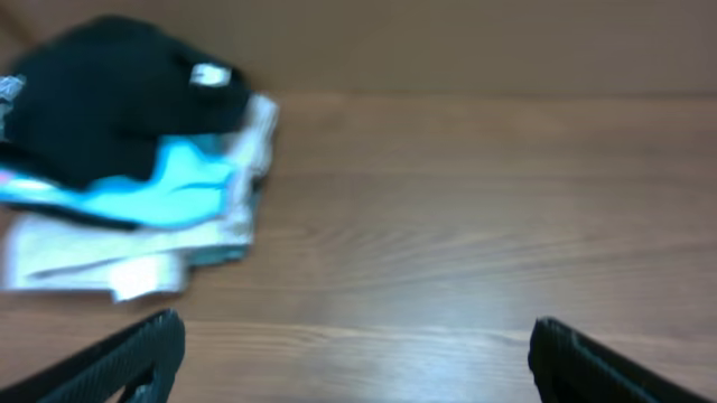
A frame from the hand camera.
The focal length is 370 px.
Between the spot at pixel (562, 200) and the spot at pixel (124, 316), the more distant from the lens is the spot at pixel (562, 200).
Measured point to point, the spot at pixel (366, 138) and the spot at pixel (562, 200) are 28.6cm apart.
The estimated depth of the spot at pixel (366, 138) from the camera is 54.8cm.
The spot at pixel (49, 299) sits deeper in the scene than the spot at pixel (87, 50), by 6.8cm.
From where the picture was taken, the spot at pixel (506, 47) is about 51.0cm away.
The camera's distance to the spot at pixel (263, 205) comes out to 48.9cm.
